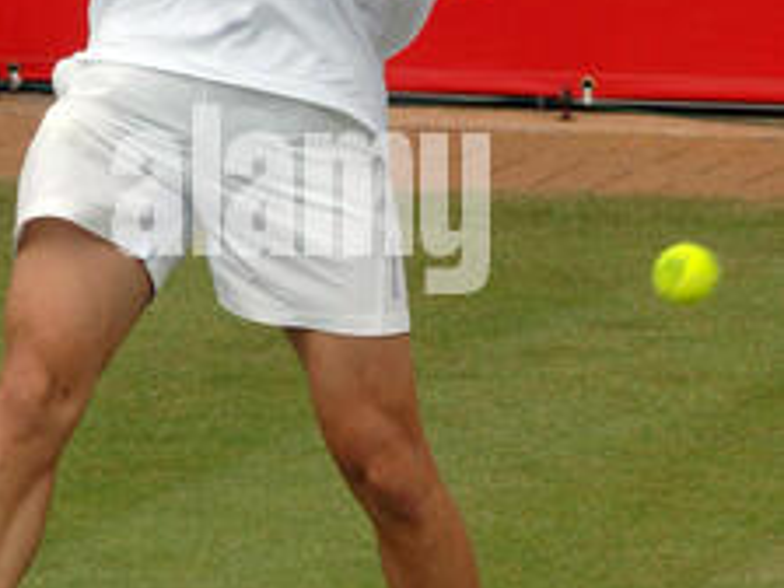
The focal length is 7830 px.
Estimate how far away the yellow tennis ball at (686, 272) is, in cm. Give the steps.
Endpoints: (650, 272), (720, 272)
Real size ≈ 16.8 cm
Size in the image = 720 − 650 = 70 px
Depth = focal length × real size / size in the image = 7830 × 16.8 / 70 = 1879.2 cm
